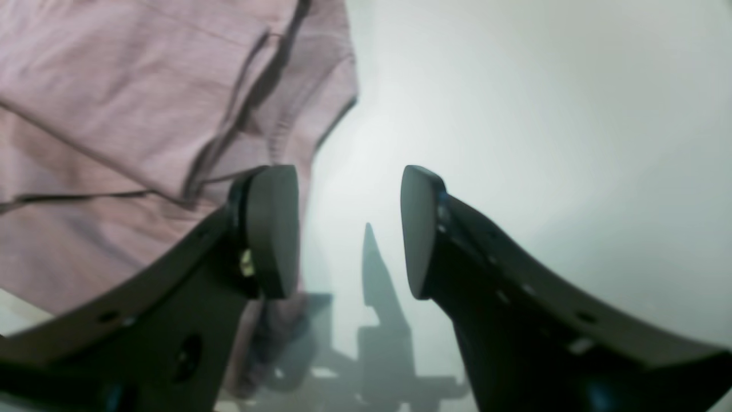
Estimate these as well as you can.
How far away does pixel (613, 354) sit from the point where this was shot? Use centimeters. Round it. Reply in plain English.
Maybe 4 centimetres.
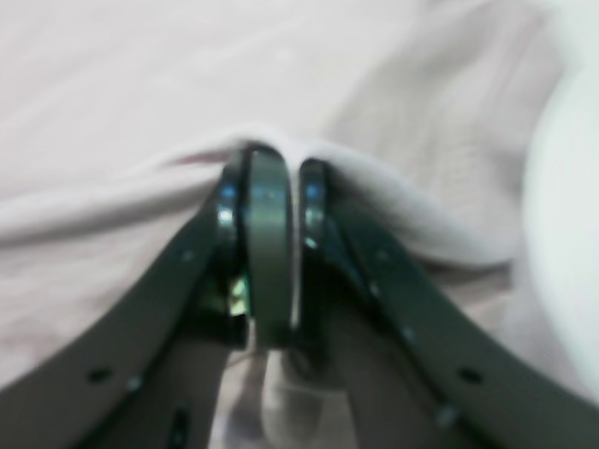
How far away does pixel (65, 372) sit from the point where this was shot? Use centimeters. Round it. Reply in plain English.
Maybe 6 centimetres.
